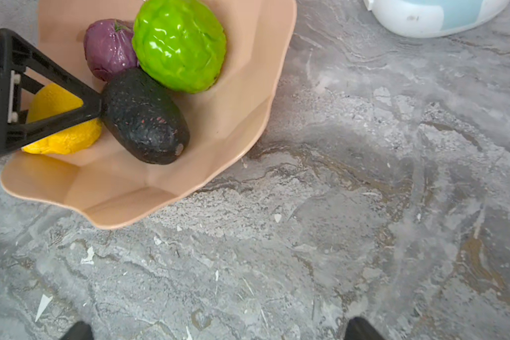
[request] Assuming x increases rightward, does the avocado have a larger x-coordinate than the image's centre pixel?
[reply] No
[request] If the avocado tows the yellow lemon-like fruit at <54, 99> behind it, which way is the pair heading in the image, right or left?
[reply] Right
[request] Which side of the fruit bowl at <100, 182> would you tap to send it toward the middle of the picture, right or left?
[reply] Left
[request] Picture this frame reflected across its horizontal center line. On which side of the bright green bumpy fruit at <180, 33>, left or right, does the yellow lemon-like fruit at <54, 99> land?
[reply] Left
